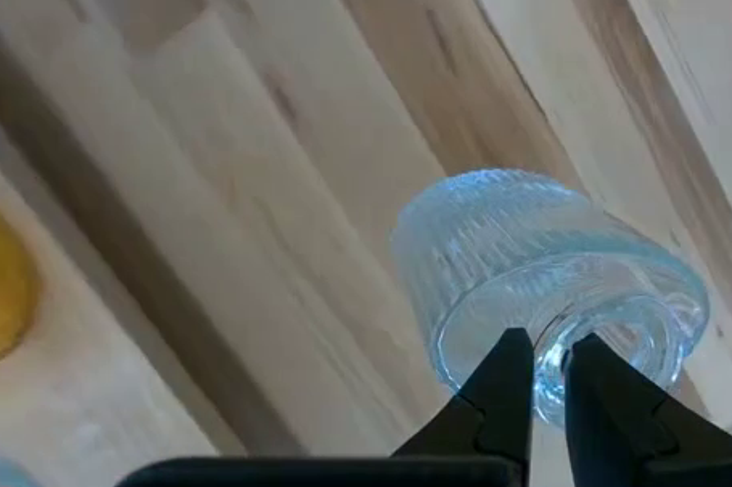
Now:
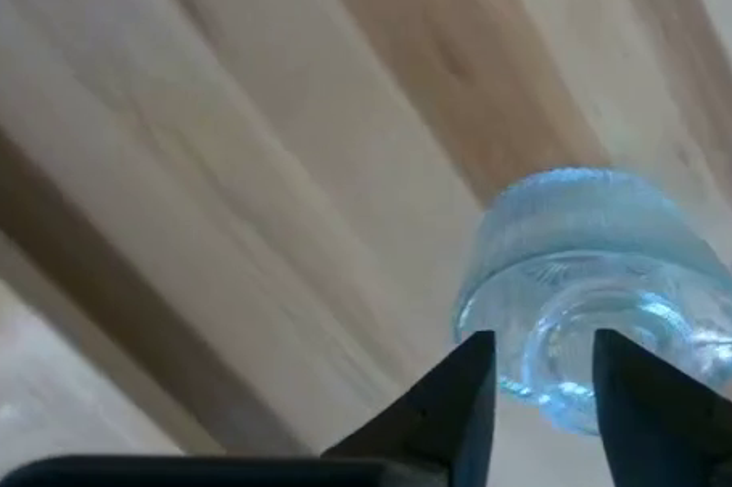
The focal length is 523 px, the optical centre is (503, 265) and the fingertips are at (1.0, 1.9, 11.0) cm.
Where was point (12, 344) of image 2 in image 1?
[111, 373]
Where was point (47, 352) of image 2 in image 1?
[138, 381]
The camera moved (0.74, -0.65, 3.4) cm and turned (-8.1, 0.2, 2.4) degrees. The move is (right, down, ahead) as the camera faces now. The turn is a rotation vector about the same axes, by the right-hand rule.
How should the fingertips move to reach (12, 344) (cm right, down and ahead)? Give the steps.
In image 1: (111, 373)
Lens distortion: small
With the camera's turn undone = (111, 373) rotated by (8.1, -0.2, -2.4) degrees = (120, 314)
Shift in x = 120 - 12 = 108 px
Pixels from centre = 120 - 503 = -383 px
Depth = (focal length * move right - pixels from centre * move ahead) / shift = (523 * 0.74 - (-383) * 3.4) / 108 = (387.02 - (-1302.2)) / 108 = 1689.22 / 108 = 15.6 cm
Right of the camera ≈ -14.9 cm
Down from the camera ≈ 2.4 cm
Offset = (right, down, depth) - fingertips = (-14.9, 2.4, 15.6) - (1.0, 1.9, 11.0) = (-15.9, 0.5, 4.6) cm
Between the fingers? no
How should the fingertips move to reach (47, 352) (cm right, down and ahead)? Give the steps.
In image 1: (138, 381)
Lens distortion: small
With the camera's turn undone = (138, 381) rotated by (8.1, -0.2, -2.4) degrees = (147, 320)
Shift in x = 147 - 47 = 100 px
Pixels from centre = 147 - 503 = -356 px
Depth = (focal length * move right - pixels from centre * move ahead) / shift = (523 * 0.74 - (-356) * 3.4) / 100 = (387.02 - (-1210.4)) / 100 = 1597.42 / 100 = 16.0 cm
Right of the camera ≈ -14.2 cm
Down from the camera ≈ 2.7 cm
Offset = (right, down, depth) - fingertips = (-14.2, 2.7, 16.0) - (1.0, 1.9, 11.0) = (-15.2, 0.8, 5.0) cm
Between the fingers? no
